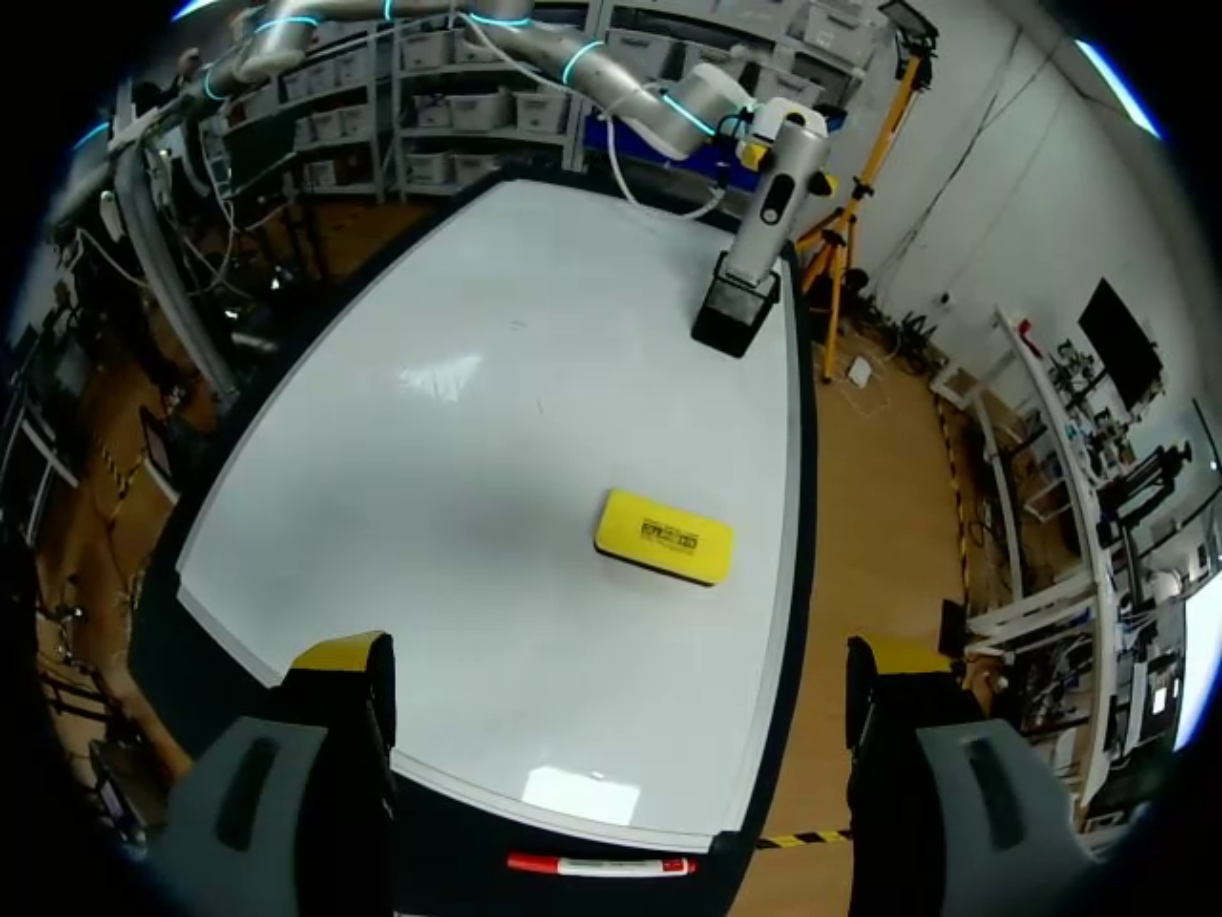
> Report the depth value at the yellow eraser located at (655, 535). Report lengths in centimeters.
Somewhere near 30.9 cm.
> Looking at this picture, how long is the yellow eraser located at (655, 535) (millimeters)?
Around 106 mm long.
